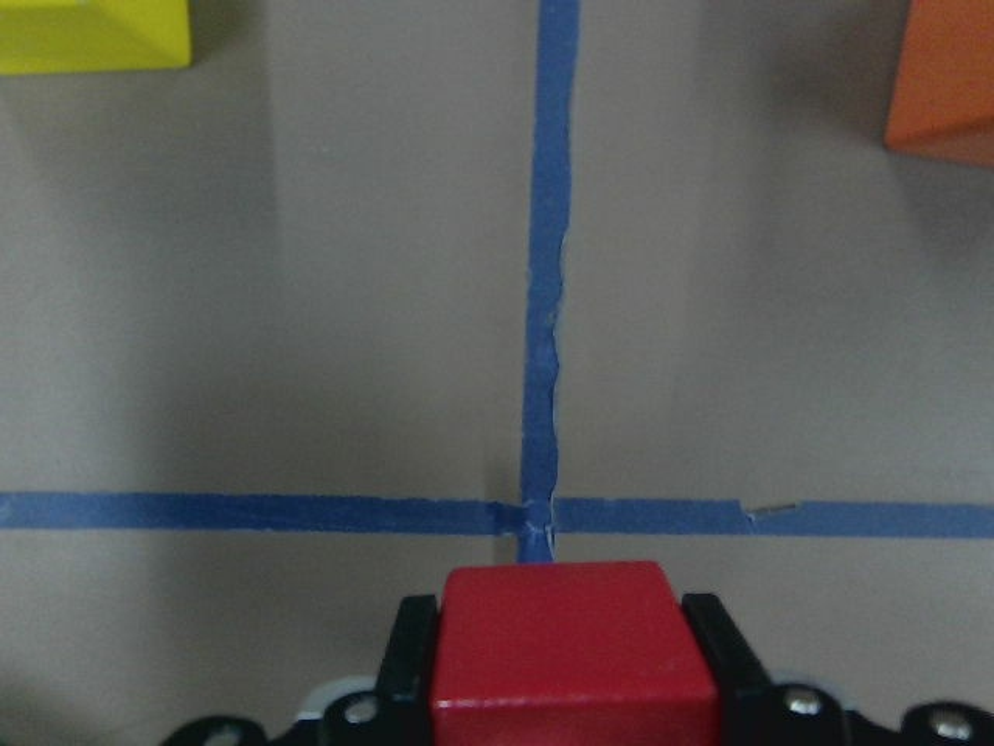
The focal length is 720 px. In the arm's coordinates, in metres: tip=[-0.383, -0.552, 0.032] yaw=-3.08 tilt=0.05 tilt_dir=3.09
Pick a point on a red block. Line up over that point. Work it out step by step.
Red block: at (561, 653)
Where the gripper would land: (557, 634)
Error right in the image ≈ -0.003 m
Error up in the image ≈ 0.012 m (as if seen from straight overhead; perspective puts the point's pixel below the landing spot)
Image right, in the arm's axes = (cos(yaw), sin(yaw)) = (cos(-3.08), sin(-3.08)) = (-0.998, -0.062)
Image up, in the arm's axes = (-sin(yaw), cos(yaw)) = (0.062, -0.998)
Move = error right · image right + error up · image up = -0.003 · (-0.998, -0.062) + 0.012 · (0.062, -0.998) = (0.004, -0.012) m
Target = tip + move = (-0.383, -0.552) + (0.004, -0.012) = (-0.379, -0.564) m
Length of the move = √(0.004² + (-0.012)²) = 0.013 m
Lined up before moving (within 0.02 m)? 0.013 < 0.02, so yes
